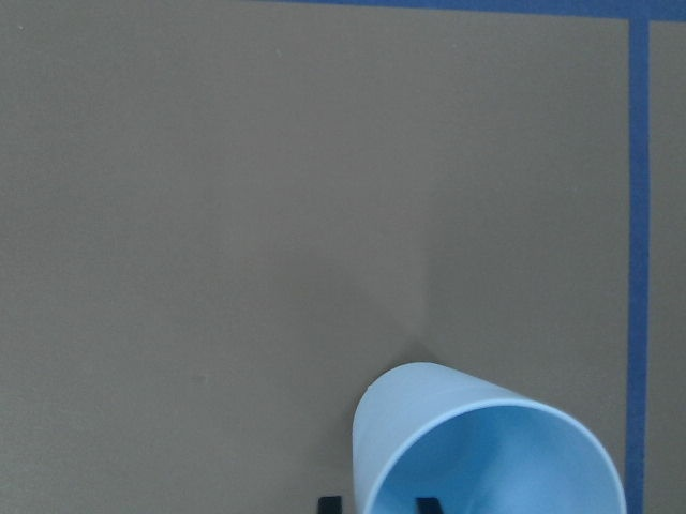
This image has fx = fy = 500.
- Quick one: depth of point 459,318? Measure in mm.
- 220 millimeters.
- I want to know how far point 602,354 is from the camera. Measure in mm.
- 229 millimeters.
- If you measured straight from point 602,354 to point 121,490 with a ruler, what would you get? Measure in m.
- 0.219 meters.
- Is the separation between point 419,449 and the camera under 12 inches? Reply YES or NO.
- YES.
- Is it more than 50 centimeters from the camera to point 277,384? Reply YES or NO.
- NO.
